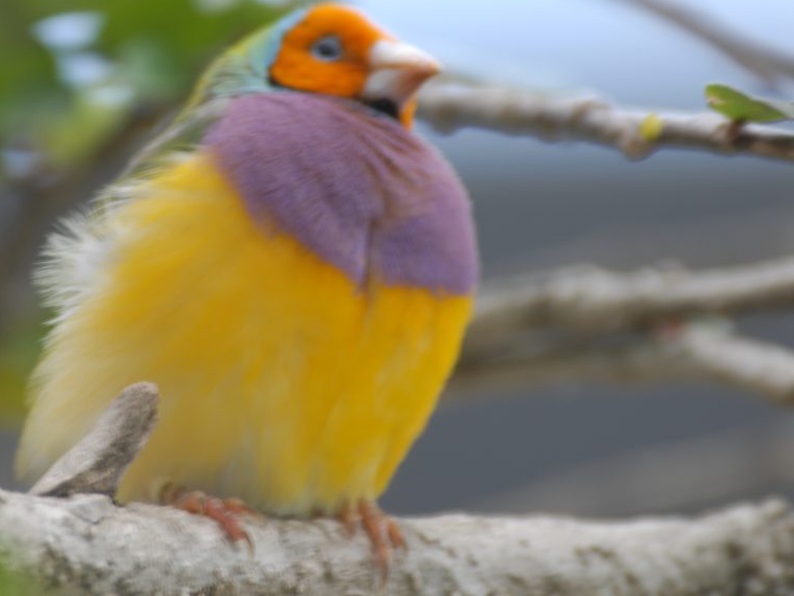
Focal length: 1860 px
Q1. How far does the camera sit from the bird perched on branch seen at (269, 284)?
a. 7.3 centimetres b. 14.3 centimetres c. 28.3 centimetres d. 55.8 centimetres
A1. c. 28.3 centimetres

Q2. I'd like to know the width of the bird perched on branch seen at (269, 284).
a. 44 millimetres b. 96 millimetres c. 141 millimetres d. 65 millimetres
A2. d. 65 millimetres

